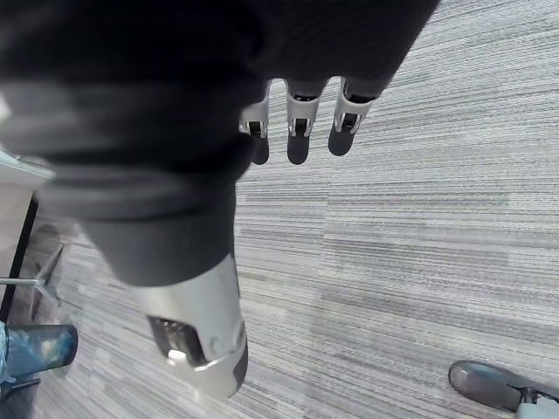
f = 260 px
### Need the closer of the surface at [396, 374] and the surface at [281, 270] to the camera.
surface at [396, 374]

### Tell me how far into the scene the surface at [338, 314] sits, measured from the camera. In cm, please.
60.0

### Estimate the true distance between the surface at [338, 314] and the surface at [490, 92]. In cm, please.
58.3

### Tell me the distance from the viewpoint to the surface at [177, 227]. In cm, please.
6.2

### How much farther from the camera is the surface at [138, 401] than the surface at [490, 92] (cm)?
30.4

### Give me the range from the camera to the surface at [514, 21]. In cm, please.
56.4

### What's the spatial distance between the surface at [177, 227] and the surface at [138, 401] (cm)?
108.4

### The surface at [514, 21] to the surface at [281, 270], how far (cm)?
78.7

